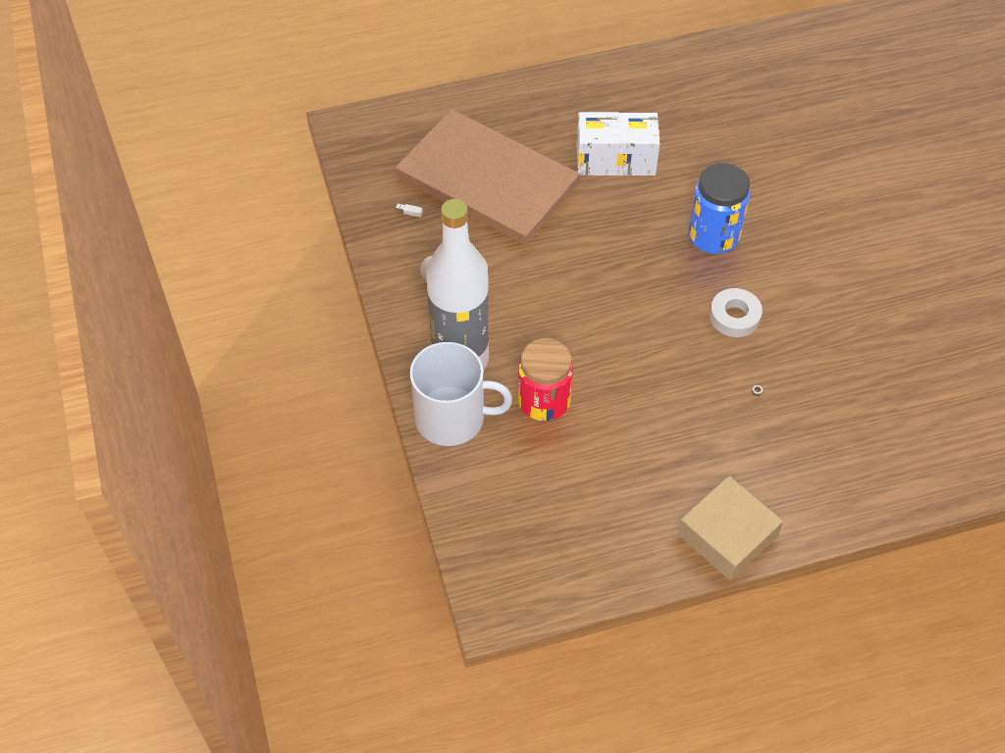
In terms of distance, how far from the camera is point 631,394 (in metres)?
1.817

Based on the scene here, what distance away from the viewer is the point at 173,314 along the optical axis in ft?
8.990

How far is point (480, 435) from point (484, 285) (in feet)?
0.681

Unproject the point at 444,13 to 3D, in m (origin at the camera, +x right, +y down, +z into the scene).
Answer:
(-0.136, -0.844, 3.218)

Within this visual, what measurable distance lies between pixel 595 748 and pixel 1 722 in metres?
0.976

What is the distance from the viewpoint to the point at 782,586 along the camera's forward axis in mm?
2417

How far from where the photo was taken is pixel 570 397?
70.55 inches

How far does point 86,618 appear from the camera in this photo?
7.818 ft

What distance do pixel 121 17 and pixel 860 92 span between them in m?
1.841

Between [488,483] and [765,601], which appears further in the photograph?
[765,601]

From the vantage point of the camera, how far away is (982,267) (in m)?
1.935

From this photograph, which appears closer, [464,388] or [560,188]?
[464,388]

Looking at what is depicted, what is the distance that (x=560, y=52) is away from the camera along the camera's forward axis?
314.7 centimetres

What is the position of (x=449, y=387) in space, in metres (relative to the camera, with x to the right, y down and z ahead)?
(-0.070, 0.015, 1.818)

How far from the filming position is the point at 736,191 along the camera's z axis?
185.7 cm

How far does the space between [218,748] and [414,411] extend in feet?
1.543

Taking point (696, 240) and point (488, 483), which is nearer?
point (488, 483)
